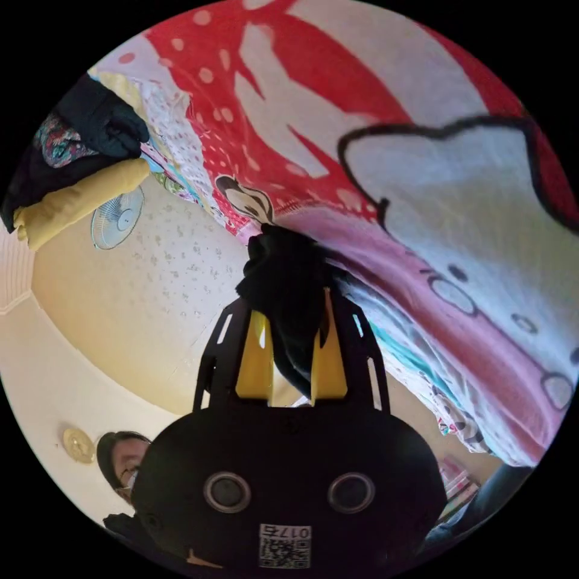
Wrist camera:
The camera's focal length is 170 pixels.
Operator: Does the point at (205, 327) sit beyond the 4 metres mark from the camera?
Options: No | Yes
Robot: No
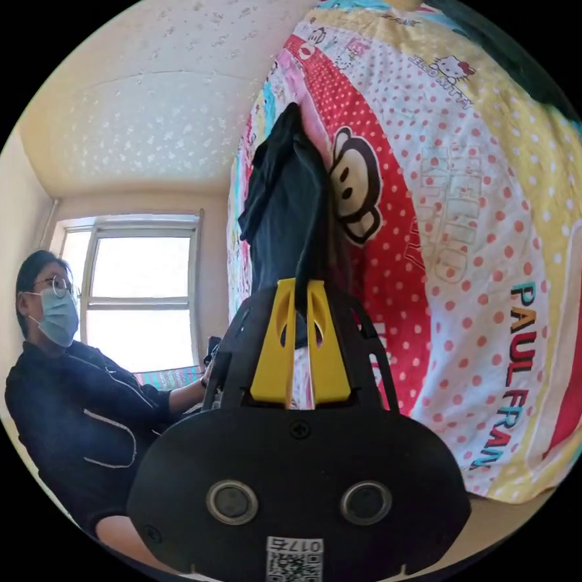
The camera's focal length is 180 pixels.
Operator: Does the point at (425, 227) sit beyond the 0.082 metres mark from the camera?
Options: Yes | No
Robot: Yes
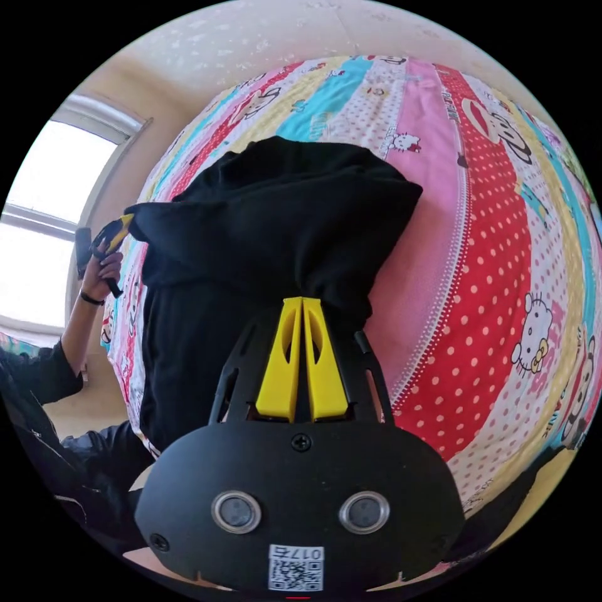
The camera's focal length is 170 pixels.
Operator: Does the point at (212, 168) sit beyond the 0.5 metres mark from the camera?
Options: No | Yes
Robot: No
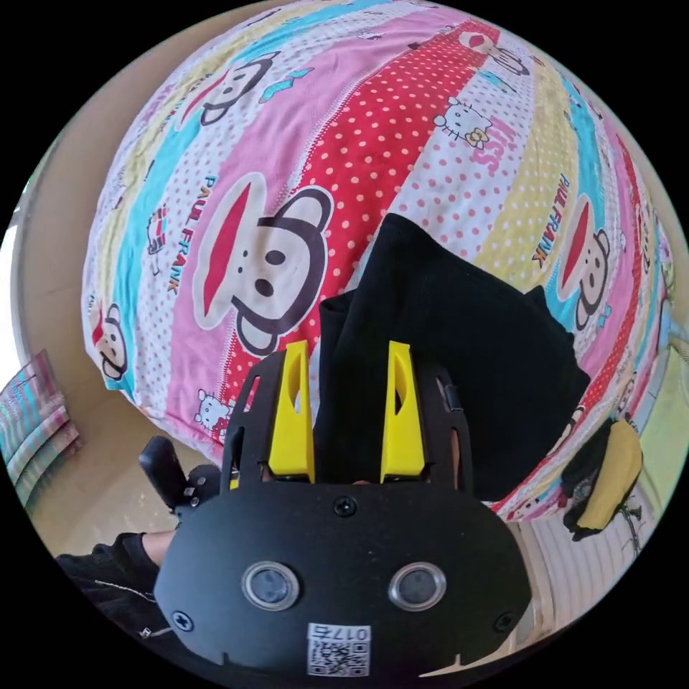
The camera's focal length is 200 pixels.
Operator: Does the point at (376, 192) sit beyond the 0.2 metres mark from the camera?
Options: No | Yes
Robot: No
